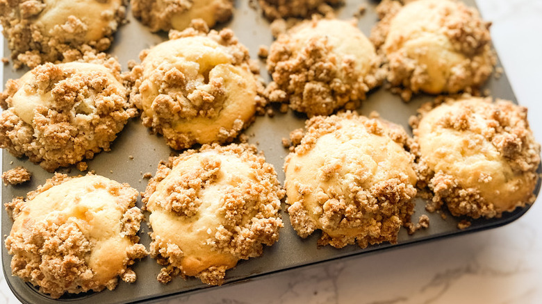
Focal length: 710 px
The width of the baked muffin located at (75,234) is 80 millimetres.
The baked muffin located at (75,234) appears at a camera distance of 403 millimetres.
